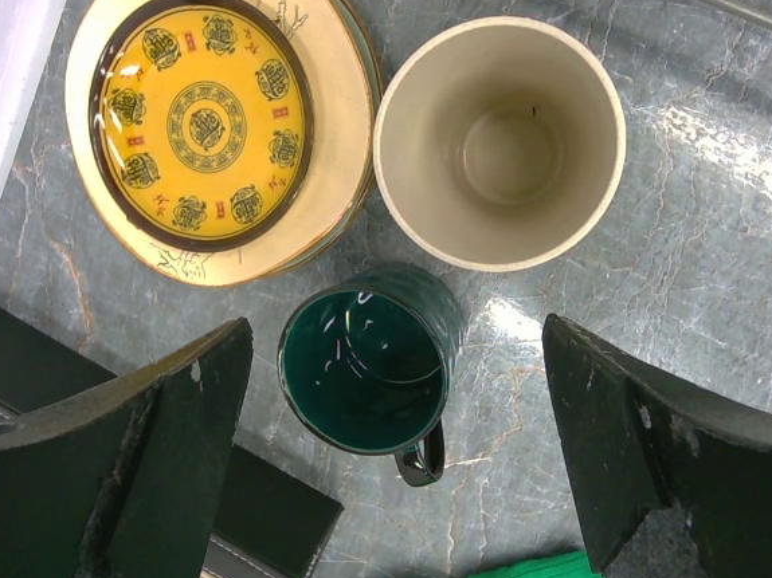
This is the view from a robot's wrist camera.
### For a person facing the camera, which one is on their right, the dark green mug or the matte beige cup?
The dark green mug

### If this image were shown on a transparent display and viewed from its front, is the matte beige cup to the right or left of the dark green mug?
Right

### If objects were handed over in order from the top of the image to the bottom, which of the dark green mug or the matte beige cup would be handed over last?
The dark green mug

